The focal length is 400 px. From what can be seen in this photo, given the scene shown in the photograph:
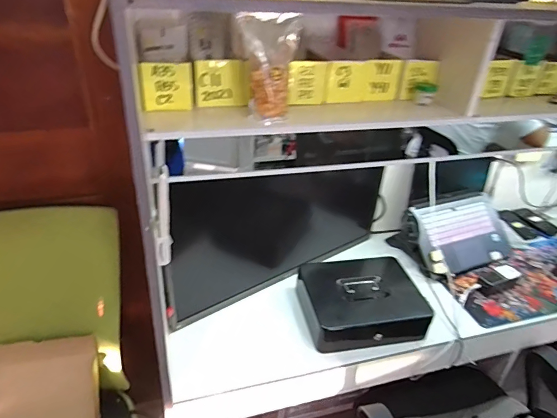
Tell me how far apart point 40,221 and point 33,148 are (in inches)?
7.99

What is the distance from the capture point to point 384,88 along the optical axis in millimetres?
950

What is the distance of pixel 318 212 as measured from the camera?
4.962 feet

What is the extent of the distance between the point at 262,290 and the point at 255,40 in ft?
2.184

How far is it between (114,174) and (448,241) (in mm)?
1021

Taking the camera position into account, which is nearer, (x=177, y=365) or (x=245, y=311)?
(x=177, y=365)

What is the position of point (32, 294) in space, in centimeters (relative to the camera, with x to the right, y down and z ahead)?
(-61.0, 21.3, 99.4)

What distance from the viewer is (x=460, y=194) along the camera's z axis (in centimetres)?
135.2

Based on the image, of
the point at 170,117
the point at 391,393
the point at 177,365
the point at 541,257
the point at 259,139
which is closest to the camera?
the point at 170,117

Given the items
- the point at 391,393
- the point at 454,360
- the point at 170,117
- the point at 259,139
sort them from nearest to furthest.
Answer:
the point at 170,117
the point at 454,360
the point at 391,393
the point at 259,139

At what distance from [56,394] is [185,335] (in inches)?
14.21

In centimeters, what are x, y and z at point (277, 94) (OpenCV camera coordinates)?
(-0.2, -22.2, 77.3)

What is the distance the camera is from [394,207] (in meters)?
1.309

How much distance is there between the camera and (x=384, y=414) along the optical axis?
35.53 inches

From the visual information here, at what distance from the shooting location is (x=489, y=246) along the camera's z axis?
1.321 metres

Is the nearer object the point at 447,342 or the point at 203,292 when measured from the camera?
the point at 447,342

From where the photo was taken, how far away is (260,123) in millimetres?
795

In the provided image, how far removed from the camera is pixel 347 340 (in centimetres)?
96.5

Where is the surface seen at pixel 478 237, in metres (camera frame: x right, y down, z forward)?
(0.652, 0.092, 1.303)

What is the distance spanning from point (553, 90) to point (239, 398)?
1.156m

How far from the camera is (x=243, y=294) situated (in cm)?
113.1

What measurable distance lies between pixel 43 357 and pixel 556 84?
1.528 meters
